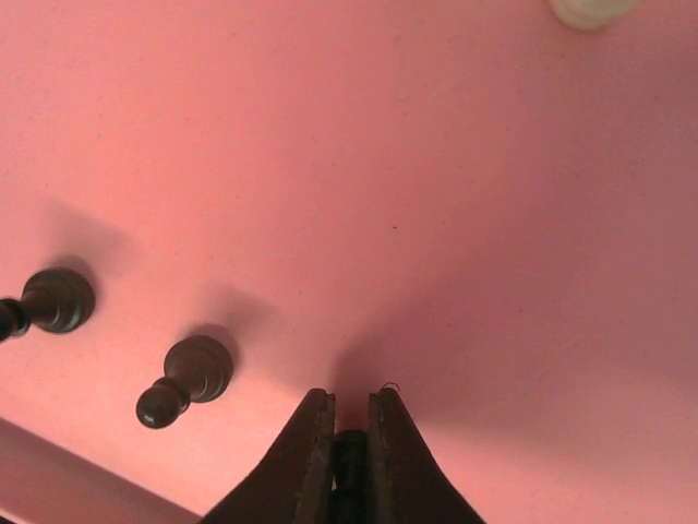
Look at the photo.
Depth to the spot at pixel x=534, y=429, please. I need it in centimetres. 9.5 cm
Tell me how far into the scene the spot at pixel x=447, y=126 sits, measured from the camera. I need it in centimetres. 8.6 cm
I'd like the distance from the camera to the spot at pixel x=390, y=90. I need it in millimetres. 85 mm
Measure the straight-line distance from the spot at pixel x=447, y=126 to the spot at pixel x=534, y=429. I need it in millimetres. 69 mm
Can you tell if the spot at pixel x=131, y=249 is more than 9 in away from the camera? no
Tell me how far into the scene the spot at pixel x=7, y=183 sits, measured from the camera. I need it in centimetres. 9.9 cm
